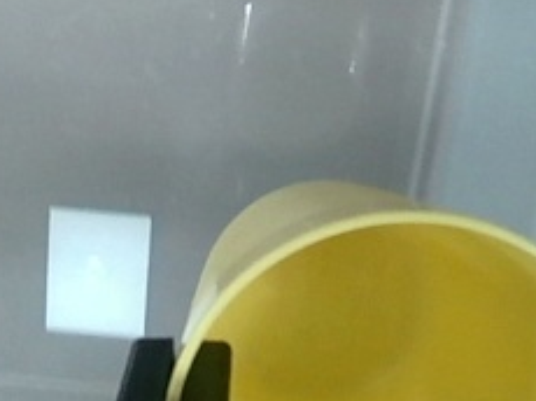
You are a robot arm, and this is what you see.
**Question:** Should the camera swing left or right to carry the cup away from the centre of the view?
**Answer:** left

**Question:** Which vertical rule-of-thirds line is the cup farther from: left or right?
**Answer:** left

